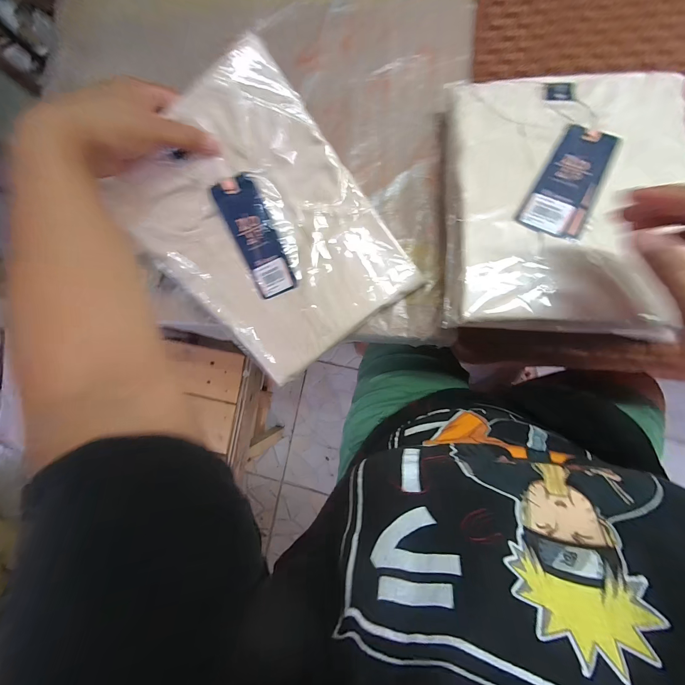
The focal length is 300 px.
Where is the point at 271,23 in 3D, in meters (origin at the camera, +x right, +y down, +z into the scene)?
(-0.089, -0.396, 0.370)

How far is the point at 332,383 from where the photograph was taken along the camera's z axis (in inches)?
40.32

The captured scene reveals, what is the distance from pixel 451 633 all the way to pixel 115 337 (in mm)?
257

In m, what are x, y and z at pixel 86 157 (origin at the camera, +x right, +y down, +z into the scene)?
(-0.179, -0.129, 0.209)

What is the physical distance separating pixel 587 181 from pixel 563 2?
0.240 meters

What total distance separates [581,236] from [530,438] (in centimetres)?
18.2

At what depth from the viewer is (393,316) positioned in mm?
337

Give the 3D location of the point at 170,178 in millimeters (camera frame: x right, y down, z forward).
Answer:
(-160, -153, 277)

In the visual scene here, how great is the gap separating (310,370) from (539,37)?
0.888 m

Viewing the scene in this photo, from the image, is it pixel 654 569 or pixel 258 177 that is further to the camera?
pixel 258 177

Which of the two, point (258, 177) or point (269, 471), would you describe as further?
point (269, 471)

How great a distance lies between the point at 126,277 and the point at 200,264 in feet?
0.330

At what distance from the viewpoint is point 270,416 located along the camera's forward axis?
1.008m

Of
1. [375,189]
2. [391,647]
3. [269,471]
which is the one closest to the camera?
[391,647]

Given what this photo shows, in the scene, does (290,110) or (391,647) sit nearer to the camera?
(391,647)

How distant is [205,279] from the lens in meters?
0.322

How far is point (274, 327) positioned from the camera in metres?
0.331

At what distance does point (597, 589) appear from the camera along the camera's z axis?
0.481 feet

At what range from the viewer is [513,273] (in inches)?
10.22

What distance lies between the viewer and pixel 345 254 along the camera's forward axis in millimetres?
311

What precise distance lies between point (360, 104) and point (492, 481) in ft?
1.372

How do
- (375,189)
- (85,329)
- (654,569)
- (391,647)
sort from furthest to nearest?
(375,189) > (85,329) > (654,569) > (391,647)

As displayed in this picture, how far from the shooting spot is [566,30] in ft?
1.075
